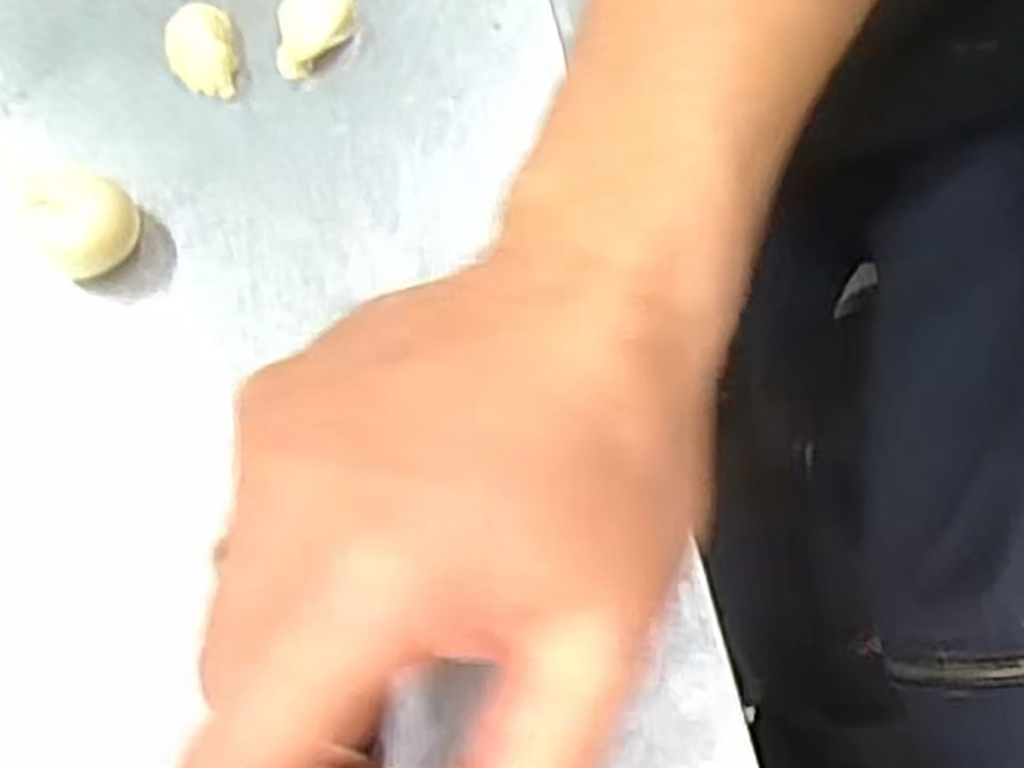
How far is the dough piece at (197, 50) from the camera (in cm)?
38.6
